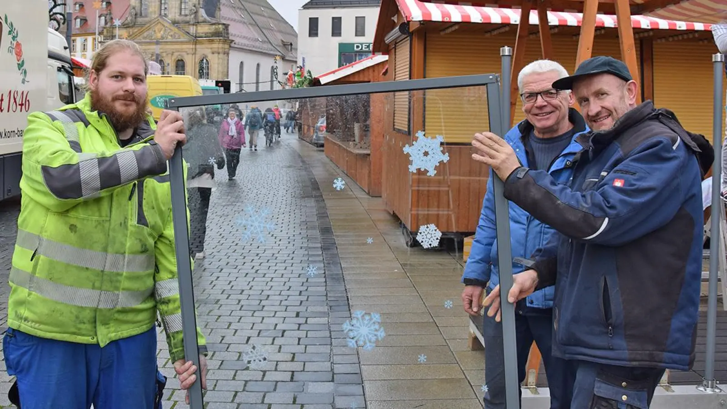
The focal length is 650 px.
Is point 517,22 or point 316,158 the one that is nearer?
point 316,158

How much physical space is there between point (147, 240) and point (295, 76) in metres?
45.7

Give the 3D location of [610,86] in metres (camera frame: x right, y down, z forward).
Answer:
(0.79, -0.38, 2.10)

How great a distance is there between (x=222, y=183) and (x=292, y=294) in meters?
0.43

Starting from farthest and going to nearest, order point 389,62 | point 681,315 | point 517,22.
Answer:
point 389,62
point 517,22
point 681,315

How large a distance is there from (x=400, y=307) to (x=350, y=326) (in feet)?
0.65

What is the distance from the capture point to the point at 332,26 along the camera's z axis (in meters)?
58.6

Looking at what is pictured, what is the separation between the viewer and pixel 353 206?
94.7 inches

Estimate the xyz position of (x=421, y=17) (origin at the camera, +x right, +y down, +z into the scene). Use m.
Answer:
(0.62, -1.96, 6.89)

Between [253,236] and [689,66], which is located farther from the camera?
[689,66]

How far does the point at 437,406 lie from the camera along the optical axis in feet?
9.87

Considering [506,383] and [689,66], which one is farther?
[689,66]

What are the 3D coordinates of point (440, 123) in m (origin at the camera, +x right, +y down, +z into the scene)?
(0.25, -0.26, 2.15)

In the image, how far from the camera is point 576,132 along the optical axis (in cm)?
272

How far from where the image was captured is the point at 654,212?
6.13 ft

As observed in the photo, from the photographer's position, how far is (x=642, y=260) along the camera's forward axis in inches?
75.5

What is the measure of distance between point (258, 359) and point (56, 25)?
39765 mm

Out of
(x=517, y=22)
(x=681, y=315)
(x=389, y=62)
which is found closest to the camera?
(x=681, y=315)

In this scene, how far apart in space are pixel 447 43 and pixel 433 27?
0.83 feet

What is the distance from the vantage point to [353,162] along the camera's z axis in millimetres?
2270

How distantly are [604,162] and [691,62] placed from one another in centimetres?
685

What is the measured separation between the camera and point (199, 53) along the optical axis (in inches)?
3076

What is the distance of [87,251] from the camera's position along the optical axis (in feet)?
6.79
